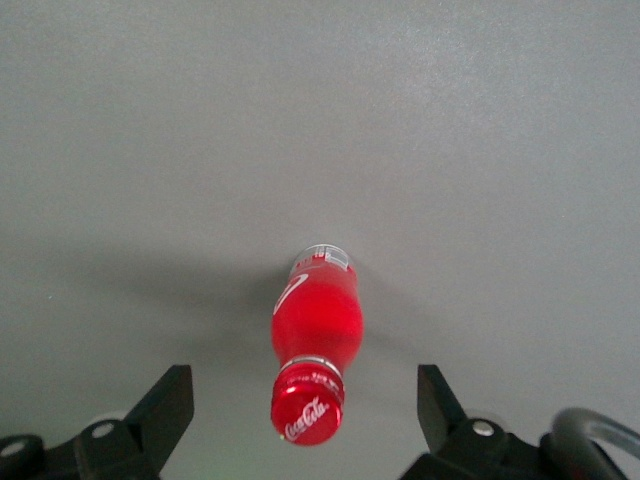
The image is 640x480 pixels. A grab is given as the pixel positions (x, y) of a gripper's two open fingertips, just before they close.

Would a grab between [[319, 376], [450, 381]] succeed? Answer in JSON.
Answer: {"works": false, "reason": "finger_hits_object"}

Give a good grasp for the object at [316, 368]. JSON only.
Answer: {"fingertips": [[251, 362], [370, 369]]}

